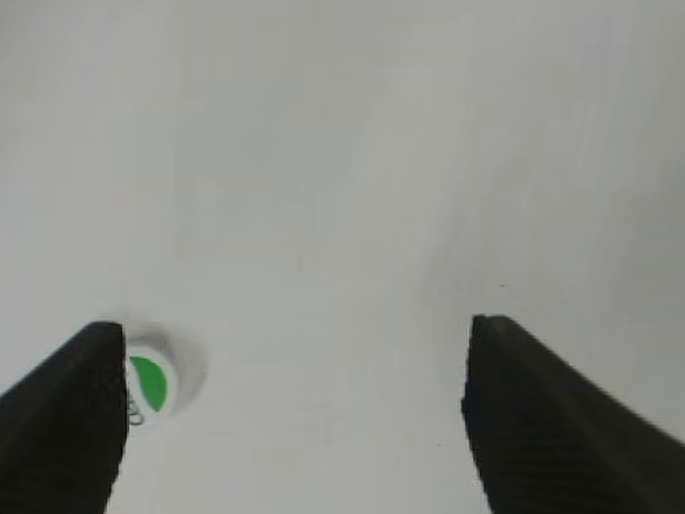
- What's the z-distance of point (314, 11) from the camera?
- Roughly 23.6 cm from the viewpoint.
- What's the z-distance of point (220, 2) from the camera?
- Roughly 23.0 cm from the viewpoint.
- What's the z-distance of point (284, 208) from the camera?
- Roughly 23.6 cm from the viewpoint.
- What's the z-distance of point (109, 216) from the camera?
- Roughly 22.4 cm from the viewpoint.
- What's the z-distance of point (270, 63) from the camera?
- Roughly 23.3 cm from the viewpoint.
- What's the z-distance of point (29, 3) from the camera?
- Roughly 21.7 cm from the viewpoint.
